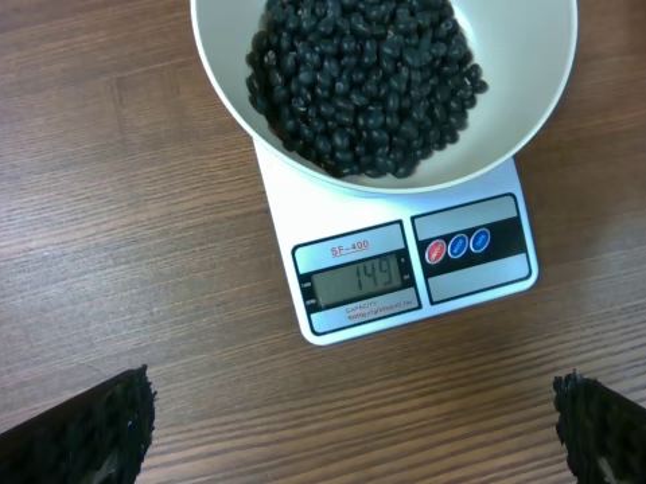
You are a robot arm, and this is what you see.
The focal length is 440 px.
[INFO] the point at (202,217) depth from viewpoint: 28 centimetres
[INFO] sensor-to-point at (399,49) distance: 23 centimetres
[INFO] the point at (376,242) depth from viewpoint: 26 centimetres
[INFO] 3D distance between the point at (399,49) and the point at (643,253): 22 centimetres
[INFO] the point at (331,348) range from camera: 28 centimetres
